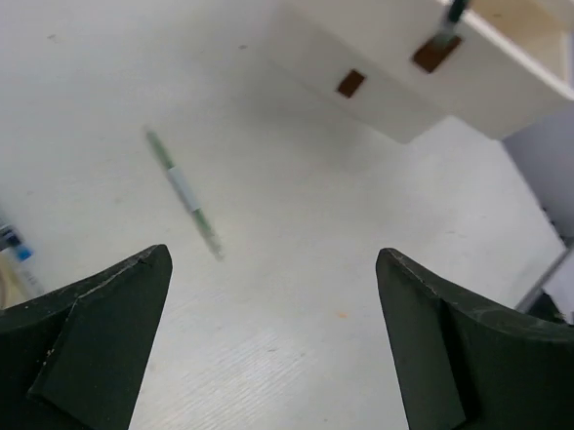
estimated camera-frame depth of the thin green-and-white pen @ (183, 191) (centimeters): 38.2
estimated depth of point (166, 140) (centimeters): 39.1
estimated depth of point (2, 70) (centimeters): 34.1
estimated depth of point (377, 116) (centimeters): 51.1
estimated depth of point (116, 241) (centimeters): 34.0
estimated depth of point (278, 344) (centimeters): 37.6
